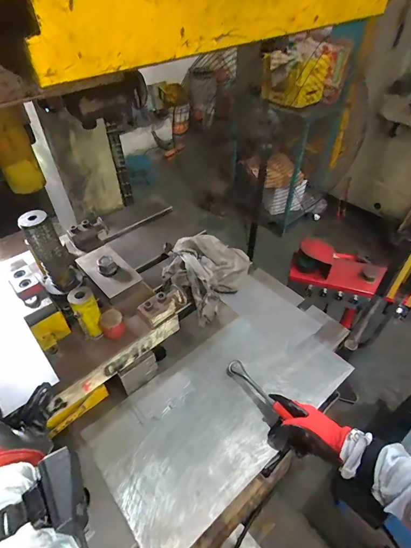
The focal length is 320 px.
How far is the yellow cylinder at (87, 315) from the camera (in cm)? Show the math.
Endpoints: (76, 287), (98, 337)
True size ~ 9.7 cm
Size in the image = sqrt((98 - 76)**2 + (337 - 287)**2) = 55 px
Distance = focal length * true size / size in the image = 320 * 9.7 / 55 = 56.4 cm
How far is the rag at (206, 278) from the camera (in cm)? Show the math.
Endpoints: (250, 260), (198, 322)
True size ~ 21.1 cm
Size in the image = sqrt((250 - 198)**2 + (322 - 260)**2) = 81 px
Distance = focal length * true size / size in the image = 320 * 21.1 / 81 = 83.4 cm
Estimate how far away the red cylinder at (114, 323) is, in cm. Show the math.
Endpoints: (108, 309), (118, 339)
True size ~ 5.7 cm
Size in the image = sqrt((118 - 108)**2 + (339 - 309)**2) = 32 px
Distance = focal length * true size / size in the image = 320 * 5.7 / 32 = 57.0 cm
